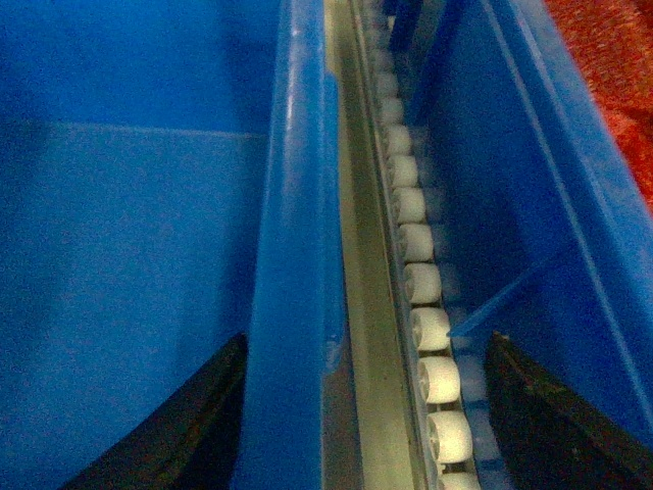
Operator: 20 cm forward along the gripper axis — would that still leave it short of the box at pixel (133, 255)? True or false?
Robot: false
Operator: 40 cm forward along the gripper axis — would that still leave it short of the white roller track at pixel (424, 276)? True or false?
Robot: false
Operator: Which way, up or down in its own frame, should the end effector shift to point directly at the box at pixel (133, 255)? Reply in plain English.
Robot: In the gripper's own frame, the vertical direction toward the box at pixel (133, 255) is down.
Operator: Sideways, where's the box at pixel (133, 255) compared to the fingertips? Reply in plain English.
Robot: Taken left-right from the claw, the box at pixel (133, 255) is located 0.141 m to the left.
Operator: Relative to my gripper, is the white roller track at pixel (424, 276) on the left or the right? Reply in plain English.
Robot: To center on the white roller track at pixel (424, 276), the arm must translate right.
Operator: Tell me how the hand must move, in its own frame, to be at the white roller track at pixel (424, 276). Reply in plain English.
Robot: Using the gripper's own axes, the move from the fingertips to the white roller track at pixel (424, 276) is 0.058 m to the right, 0.103 m down and 0.189 m forward.
